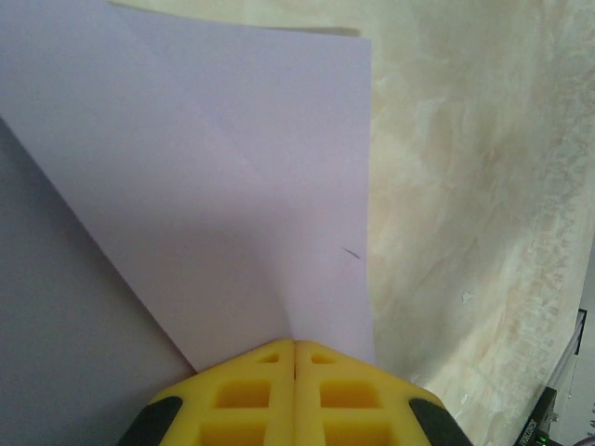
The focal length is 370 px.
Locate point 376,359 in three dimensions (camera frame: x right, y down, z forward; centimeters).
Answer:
(3.0, 4.7, 12.9)

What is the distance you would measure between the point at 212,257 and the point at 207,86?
0.03 m

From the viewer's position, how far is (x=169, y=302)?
0.227 ft

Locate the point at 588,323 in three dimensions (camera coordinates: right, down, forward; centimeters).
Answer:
(47.4, 15.6, 57.7)

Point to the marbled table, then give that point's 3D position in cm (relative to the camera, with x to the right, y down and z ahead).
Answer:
(465, 186), at (7.4, -1.7, 15.6)

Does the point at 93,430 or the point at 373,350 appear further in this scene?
the point at 373,350

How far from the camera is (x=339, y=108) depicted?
92mm

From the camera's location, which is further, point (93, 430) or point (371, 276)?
point (371, 276)

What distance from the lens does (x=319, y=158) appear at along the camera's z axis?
9.0 cm

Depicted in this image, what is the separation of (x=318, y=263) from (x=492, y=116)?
0.12 m

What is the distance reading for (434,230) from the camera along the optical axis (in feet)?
0.47

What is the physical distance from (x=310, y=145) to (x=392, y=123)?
36 millimetres

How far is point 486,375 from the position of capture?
0.777ft

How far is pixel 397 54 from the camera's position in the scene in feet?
0.34

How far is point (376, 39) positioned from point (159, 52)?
6.2 centimetres

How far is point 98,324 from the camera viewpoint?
61 millimetres

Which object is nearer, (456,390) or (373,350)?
(373,350)

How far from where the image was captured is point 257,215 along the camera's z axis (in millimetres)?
80
